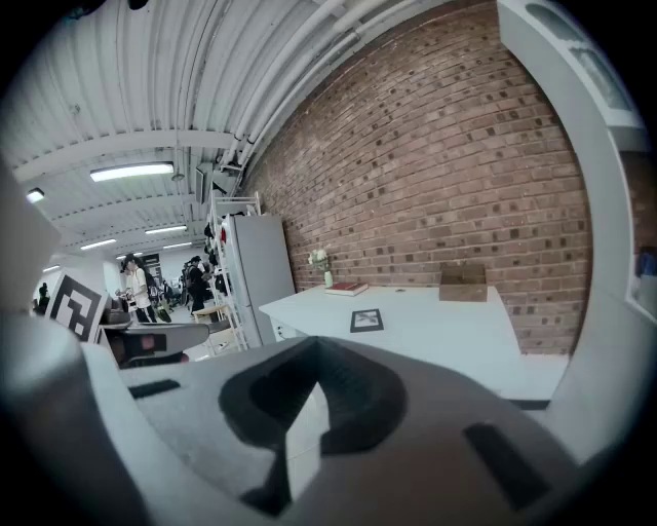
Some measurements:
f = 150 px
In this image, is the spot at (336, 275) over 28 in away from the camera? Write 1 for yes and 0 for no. 1
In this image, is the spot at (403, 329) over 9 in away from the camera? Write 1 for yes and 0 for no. 1
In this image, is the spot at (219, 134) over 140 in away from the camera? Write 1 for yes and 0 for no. 0
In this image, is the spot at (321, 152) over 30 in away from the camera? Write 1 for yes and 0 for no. 1
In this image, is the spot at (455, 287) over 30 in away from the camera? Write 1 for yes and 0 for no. 0
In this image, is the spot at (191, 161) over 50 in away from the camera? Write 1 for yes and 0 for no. 1
